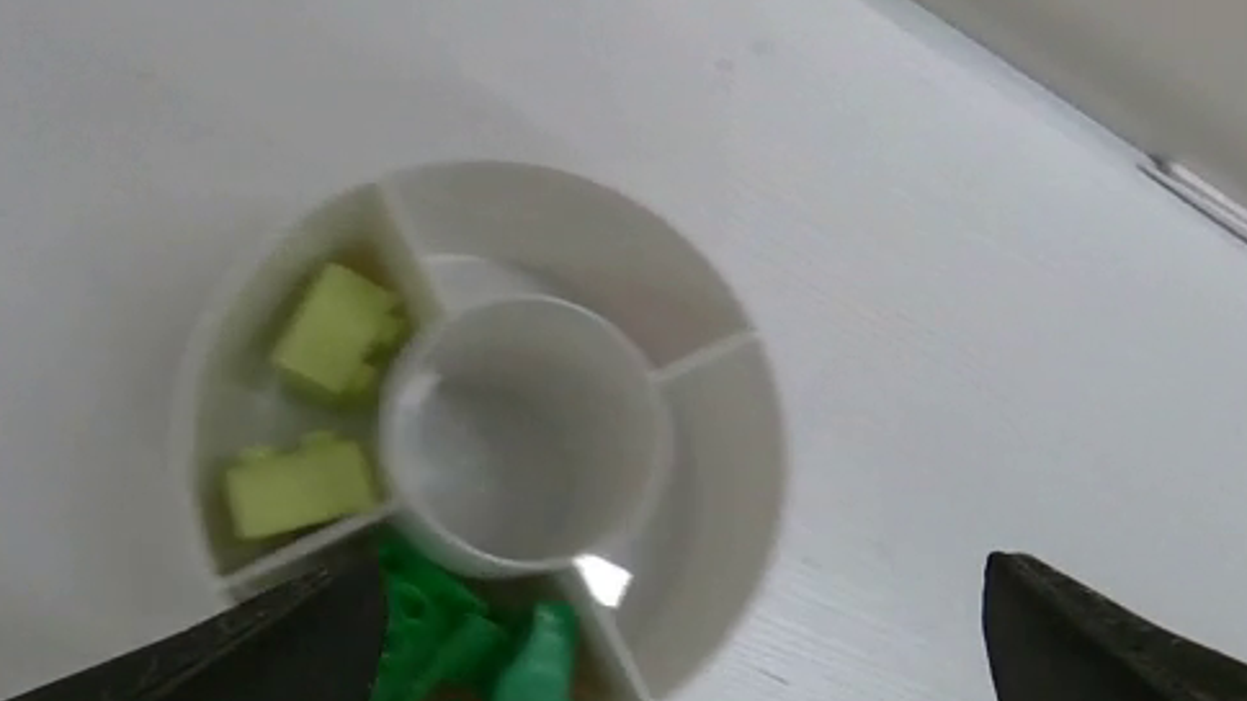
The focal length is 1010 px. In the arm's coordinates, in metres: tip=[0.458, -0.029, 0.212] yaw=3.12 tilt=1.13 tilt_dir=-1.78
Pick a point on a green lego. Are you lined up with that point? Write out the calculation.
Green lego: pixel (343, 323)
Going straight down, the gripper lands at: (515, 619)
Gap right in the picture ≈ -0.048 m
Gap up in the picture ≈ 0.077 m
Picture right, in the arm's axes = (cos(yaw), sin(yaw)) = (cos(3.12), sin(3.12)) = (-1.000, 0.022)
Picture up, in the arm's axes = (-sin(yaw), cos(yaw)) = (-0.022, -1.000)
Move = gap right × picture right + gap up × picture up = -0.048 × (-1.000, 0.022) + 0.077 × (-0.022, -1.000) = (0.046, -0.078) m
New position = tip + move = (0.458, -0.029) + (0.046, -0.078) = (0.504, -0.107) m
Distance to move = √(0.046² + (-0.078)²) = 0.091 m
Lined up (within 0.02 m)? 0.091 ≥ 0.02, so no
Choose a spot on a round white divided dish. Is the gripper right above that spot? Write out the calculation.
Round white divided dish: pixel (521, 439)
Going straight down, the gripper lands at: (515, 619)
Gap right in the picture ≈ 0.002 m
Gap up in the picture ≈ 0.050 m
Picture right, in the arm's axes = (cos(yaw), sin(yaw)) = (cos(3.12), sin(3.12)) = (-1.000, 0.022)
Picture up, in the arm's axes = (-sin(yaw), cos(yaw)) = (-0.022, -1.000)
Move = gap right × picture right + gap up × picture up = 0.002 × (-1.000, 0.022) + 0.050 × (-0.022, -1.000) = (-0.003, -0.050) m
New position = tip + move = (0.458, -0.029) + (-0.003, -0.050) = (0.455, -0.079) m
Distance to move = √((-0.003)² + (-0.050)²) = 0.050 m
Lined up (within 0.02 m)? 0.050 ≥ 0.02, so no
